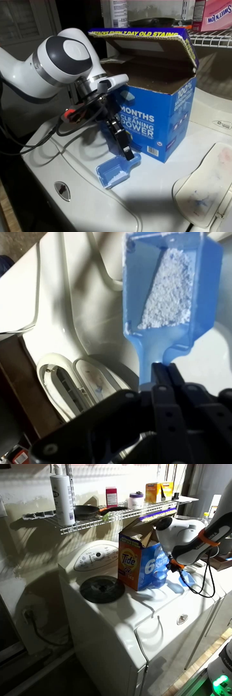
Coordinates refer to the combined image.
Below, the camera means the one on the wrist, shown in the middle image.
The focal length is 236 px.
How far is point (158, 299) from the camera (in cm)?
17.2
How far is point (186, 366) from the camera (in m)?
0.264
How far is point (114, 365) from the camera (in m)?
0.321
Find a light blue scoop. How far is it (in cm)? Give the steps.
Position in the image: (206, 293)
Edges: (122, 308), (216, 308)
Span in the image = 216 - 122 = 94 px
Physical span ≈ 6.6 cm
Depth = focal length × physical span / span in the image = 236 × 6.6 / 94 = 16.6 cm
